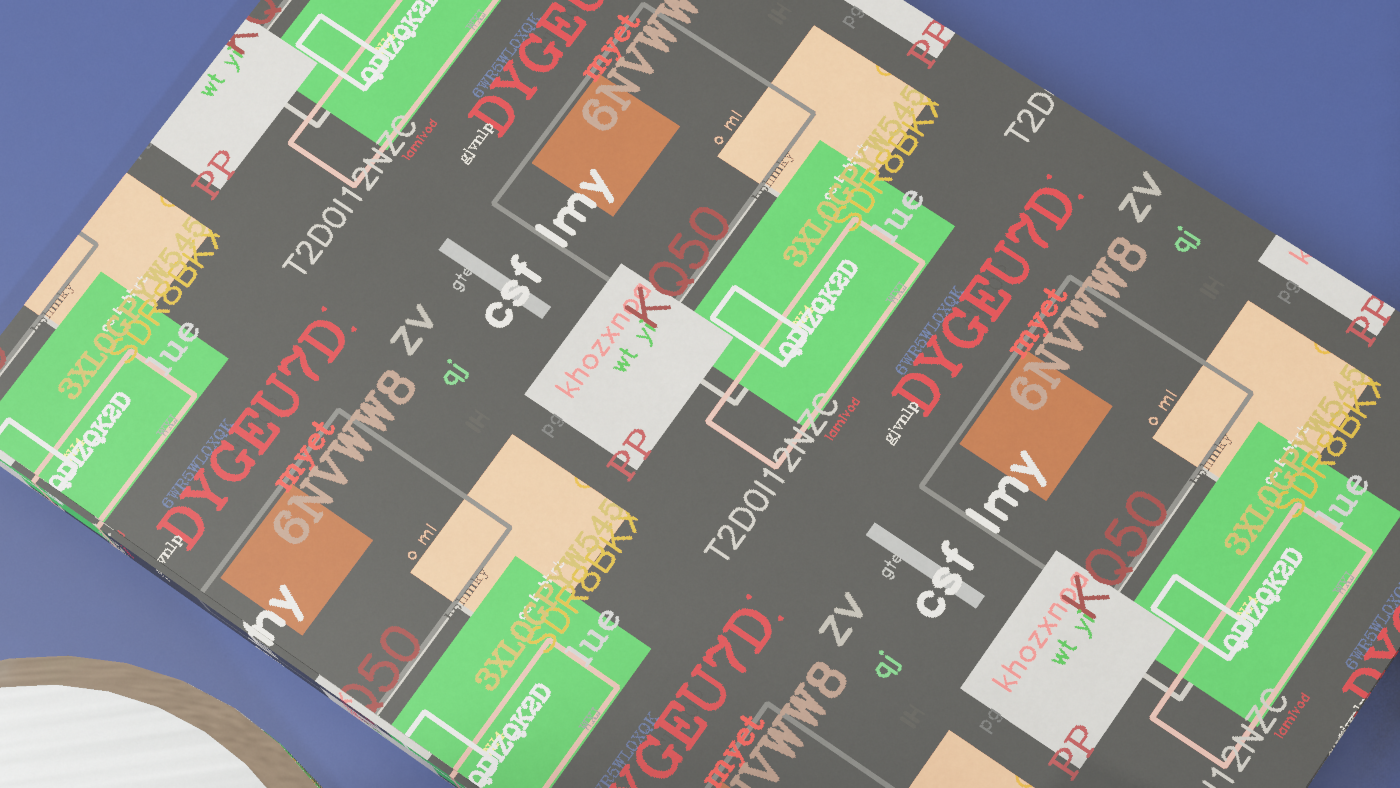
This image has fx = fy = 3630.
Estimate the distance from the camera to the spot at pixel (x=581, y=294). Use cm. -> 49.7 centimetres
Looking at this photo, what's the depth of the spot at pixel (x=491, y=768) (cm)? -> 48.0 centimetres
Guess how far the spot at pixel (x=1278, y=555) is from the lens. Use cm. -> 48.0 centimetres
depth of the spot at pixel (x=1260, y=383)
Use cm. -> 48.7 centimetres
